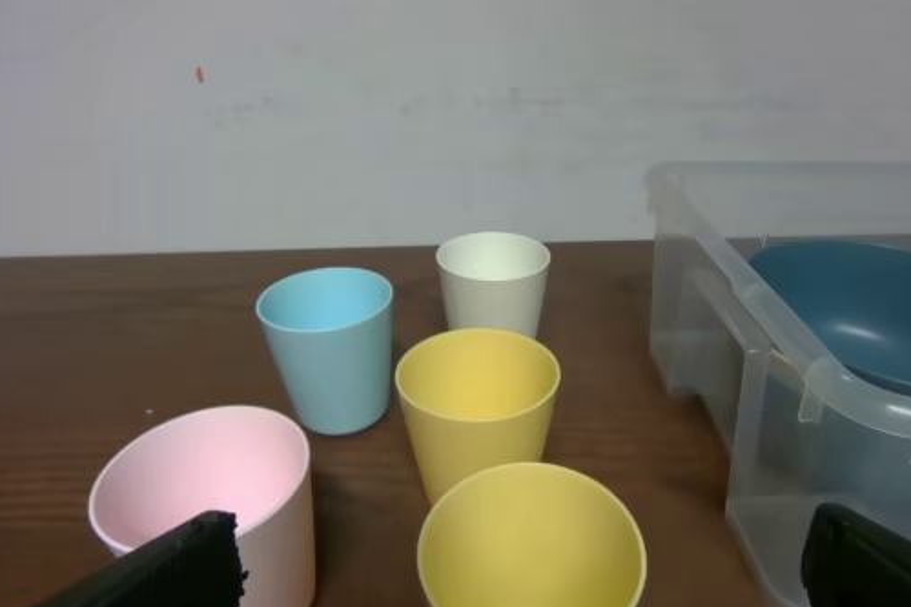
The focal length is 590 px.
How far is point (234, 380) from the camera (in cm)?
40.5
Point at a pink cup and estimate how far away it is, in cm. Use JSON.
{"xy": [221, 458], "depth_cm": 25.9}
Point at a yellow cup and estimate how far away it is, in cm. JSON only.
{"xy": [476, 376], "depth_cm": 31.8}
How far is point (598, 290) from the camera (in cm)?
52.9
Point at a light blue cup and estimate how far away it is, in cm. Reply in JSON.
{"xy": [327, 308], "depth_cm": 36.5}
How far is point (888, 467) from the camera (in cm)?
19.9
